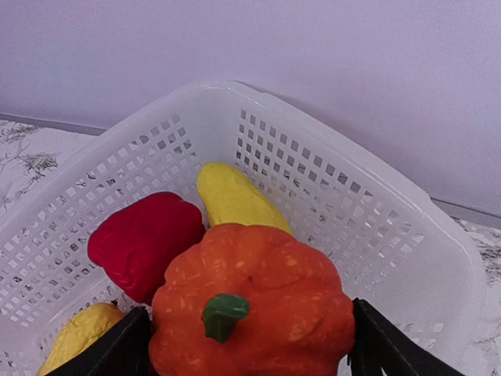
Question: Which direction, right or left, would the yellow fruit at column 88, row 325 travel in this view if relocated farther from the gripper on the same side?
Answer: left

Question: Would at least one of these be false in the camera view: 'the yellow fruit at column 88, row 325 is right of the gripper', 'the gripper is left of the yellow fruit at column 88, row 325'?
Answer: yes

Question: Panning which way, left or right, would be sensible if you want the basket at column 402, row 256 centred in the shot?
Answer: right

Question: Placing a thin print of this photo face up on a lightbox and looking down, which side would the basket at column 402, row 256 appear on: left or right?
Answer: right

